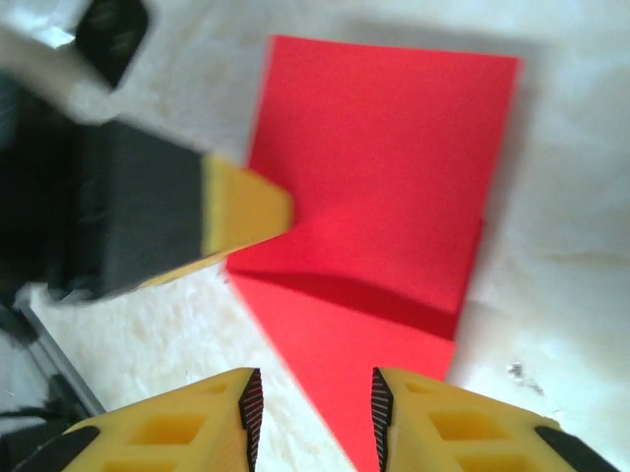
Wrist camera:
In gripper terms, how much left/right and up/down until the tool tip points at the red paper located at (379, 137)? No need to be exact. Centering the claw on the red paper means moving it 2cm to the right and 4cm up.
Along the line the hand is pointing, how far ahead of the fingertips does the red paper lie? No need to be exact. To be level with the red paper, the gripper must still advance 8cm.
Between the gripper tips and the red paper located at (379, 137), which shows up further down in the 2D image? In the 2D image, the gripper tips appear further down.
